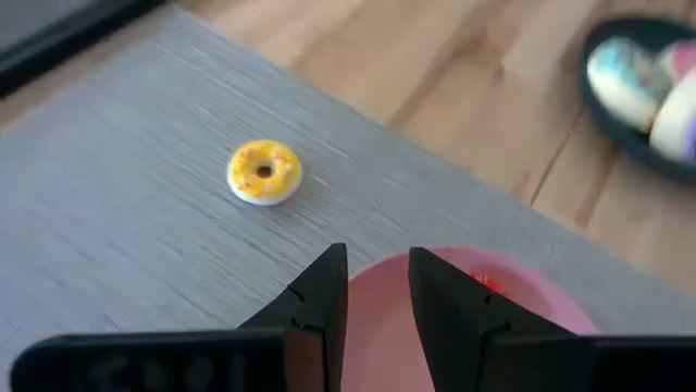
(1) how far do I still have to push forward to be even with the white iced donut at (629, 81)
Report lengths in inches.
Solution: The white iced donut at (629, 81) is 9 inches ahead.
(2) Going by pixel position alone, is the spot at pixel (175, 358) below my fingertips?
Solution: Yes.
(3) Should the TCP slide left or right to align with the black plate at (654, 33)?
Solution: Pretty sure it's right.
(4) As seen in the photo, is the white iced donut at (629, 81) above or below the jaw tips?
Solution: In the photo, the white iced donut at (629, 81) is above the jaw tips.
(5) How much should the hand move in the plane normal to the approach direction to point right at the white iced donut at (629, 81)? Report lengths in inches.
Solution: The sideways and vertical offset from the gripper's axis to the white iced donut at (629, 81) is 9 inches right and 2 inches up.
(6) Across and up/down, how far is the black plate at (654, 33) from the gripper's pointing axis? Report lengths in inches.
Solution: To line the gripper up with the black plate at (654, 33) in its own frame, it should move 12 inches right and 4 inches up.
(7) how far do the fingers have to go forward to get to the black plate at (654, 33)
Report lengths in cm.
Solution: 31 centimeters.
